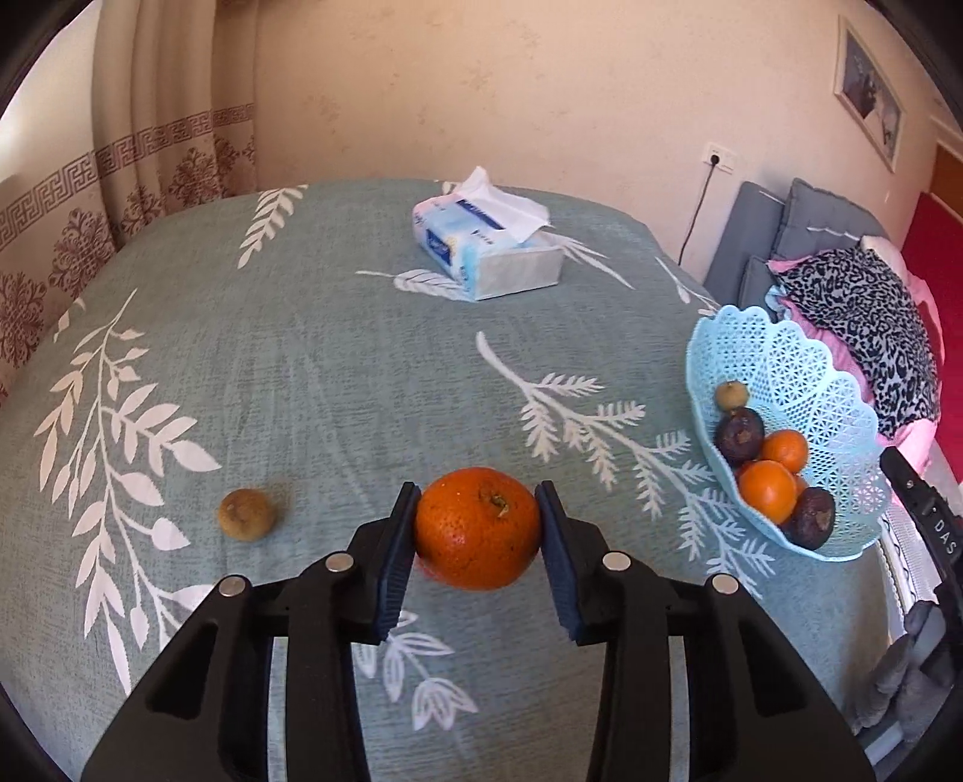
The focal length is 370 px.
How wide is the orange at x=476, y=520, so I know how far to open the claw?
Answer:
roughly 3.6 centimetres
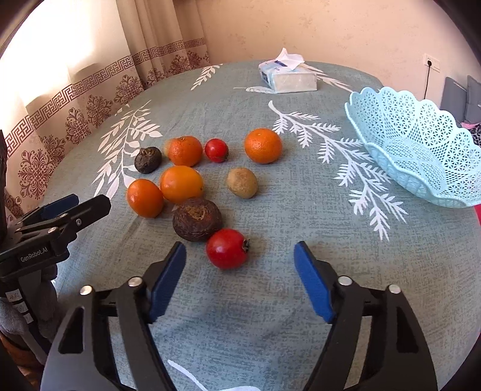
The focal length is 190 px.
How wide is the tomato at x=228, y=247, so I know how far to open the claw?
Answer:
roughly 2.8 centimetres
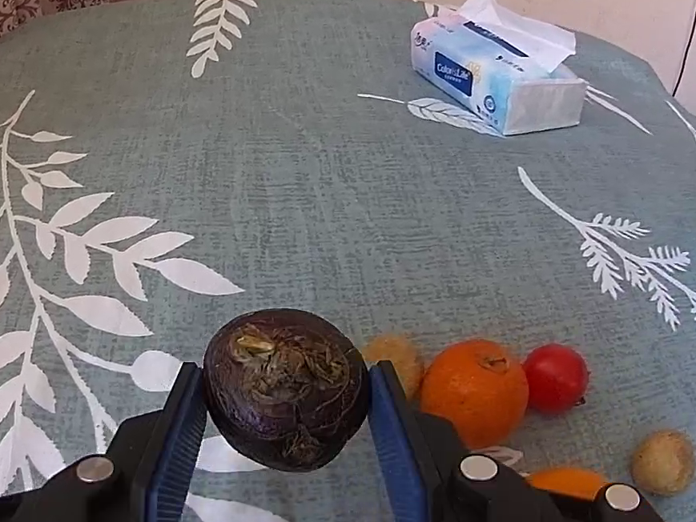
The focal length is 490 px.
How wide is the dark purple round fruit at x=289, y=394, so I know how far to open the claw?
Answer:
roughly 3.8 centimetres
